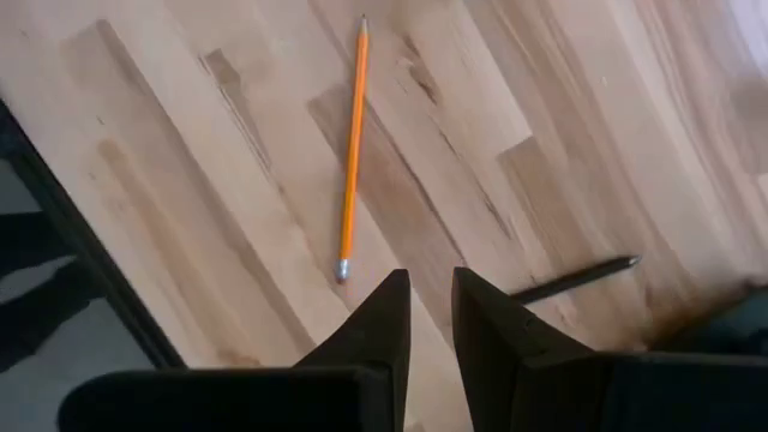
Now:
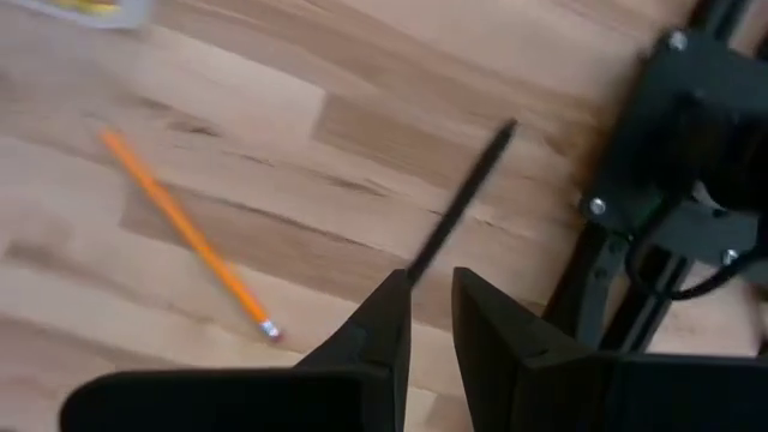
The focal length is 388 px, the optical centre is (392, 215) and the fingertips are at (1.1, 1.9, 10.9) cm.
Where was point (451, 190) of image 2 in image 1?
[556, 272]
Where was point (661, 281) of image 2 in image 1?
out of view
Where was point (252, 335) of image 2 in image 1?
[322, 262]
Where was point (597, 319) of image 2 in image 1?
out of view
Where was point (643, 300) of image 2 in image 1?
out of view
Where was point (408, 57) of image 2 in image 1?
[603, 157]
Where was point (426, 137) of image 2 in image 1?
[570, 221]
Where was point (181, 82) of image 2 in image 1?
[442, 46]
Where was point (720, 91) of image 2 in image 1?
out of view
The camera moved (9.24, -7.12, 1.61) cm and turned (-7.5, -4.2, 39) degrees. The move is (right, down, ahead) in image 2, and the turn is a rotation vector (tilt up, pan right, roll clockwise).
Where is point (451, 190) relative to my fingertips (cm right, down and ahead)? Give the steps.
Same point in image 1: (556, 272)
Lens distortion: small
With the camera's turn undone = (556, 272) rotated by (7.5, 4.2, -39) degrees = (572, 96)
Shift in x = 572 − 451 = 121 px
Pixels from centre = 572 − 392 = 180 px
Depth = (focal length × move right − pixels from centre × move ahead) ÷ shift = (388 × 9.24 − 180 × 1.61) ÷ 121 = (3585.12 − 289.8) ÷ 121 = 3295.32 ÷ 121 = 27.2 cm
Right of the camera = (x − centre x) × depth ÷ focal length = (451 − 392) × 27.2 ÷ 388 = 4.1 cm
Down from the camera = (y − centre y) × depth ÷ focal length = (190 − 215) × 27.2 ÷ 388 = -1.8 cm
Offset = (right, down, depth) − fingertips = (4.1, -1.8, 27.2) − (1.1, 1.9, 10.9) = (3.0, -3.7, 16.3) cm
Is that point where the fingertips would close? no
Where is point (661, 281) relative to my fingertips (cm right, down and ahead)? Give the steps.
Same point in image 1: out of view, so can't triangulate
Depth ≈ 26.4 cm
Right of the camera ≈ 18.5 cm
Down from the camera ≈ 4.5 cm
Offset = (right, down, depth) − fingertips = (18.5, 4.5, 26.4) − (1.1, 1.9, 10.9) = (17.4, 2.6, 15.5) cm
Is that point where the fingertips would close? no
